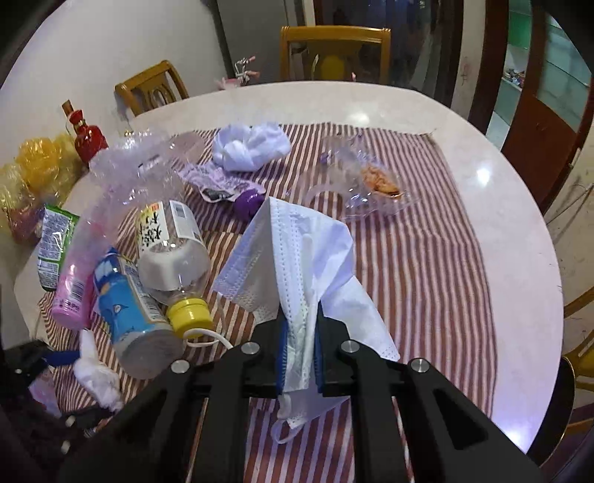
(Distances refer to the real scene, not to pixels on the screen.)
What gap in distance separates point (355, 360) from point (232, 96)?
26.22 inches

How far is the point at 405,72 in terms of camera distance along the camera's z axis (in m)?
1.855

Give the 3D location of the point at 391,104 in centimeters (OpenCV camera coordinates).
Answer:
(20.3, -31.1, 40.5)

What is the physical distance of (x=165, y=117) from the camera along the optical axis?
1.718ft

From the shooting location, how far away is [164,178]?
304mm

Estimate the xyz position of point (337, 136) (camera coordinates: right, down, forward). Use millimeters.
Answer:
(56, -164, 314)

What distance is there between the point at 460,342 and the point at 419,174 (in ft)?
0.684

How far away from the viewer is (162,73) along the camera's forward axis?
791 mm

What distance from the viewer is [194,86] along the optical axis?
1131 mm

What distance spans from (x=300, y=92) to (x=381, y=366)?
58.1 centimetres

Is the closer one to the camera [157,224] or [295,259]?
[295,259]

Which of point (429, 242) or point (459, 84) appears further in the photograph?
point (459, 84)

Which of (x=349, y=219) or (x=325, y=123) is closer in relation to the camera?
(x=349, y=219)

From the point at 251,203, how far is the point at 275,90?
46.6 centimetres

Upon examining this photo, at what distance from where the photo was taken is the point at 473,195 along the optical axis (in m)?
0.232

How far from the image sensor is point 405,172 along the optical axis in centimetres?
25.9

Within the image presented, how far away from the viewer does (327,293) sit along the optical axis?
4.68 inches
